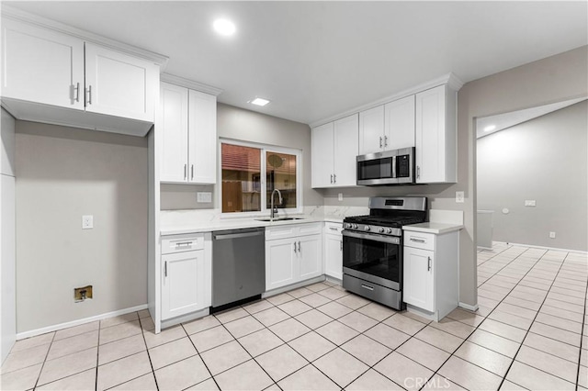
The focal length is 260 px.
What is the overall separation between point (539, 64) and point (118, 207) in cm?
435

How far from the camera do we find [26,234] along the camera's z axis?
88.0 inches

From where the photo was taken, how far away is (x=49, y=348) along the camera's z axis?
2.09 m

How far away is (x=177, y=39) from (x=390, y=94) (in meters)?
2.38

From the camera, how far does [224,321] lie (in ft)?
8.45

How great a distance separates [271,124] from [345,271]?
2.38 metres

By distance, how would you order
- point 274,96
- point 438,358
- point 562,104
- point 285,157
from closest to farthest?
point 438,358 < point 274,96 < point 285,157 < point 562,104

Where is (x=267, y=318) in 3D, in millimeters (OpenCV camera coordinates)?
(-268, 1256, 2645)

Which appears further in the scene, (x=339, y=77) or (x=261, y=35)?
(x=339, y=77)

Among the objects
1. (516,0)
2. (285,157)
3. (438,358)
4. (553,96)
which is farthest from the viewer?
(285,157)

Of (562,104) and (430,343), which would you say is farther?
(562,104)

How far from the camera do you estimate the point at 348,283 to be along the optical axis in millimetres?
3236

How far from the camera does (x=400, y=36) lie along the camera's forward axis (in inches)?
79.7

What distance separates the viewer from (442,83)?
9.02ft

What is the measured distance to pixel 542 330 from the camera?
7.75 feet

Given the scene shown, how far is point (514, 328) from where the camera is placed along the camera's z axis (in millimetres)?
2416

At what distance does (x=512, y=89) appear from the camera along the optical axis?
2.58m

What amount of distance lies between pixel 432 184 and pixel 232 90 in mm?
2637

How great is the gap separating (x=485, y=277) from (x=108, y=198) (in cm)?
510

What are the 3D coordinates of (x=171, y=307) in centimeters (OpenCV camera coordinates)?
(-116, 105, 244)

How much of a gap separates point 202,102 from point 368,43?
1856mm

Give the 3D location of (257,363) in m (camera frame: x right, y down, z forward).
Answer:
(-0.27, 1.25, 1.92)

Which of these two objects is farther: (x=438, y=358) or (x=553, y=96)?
(x=553, y=96)
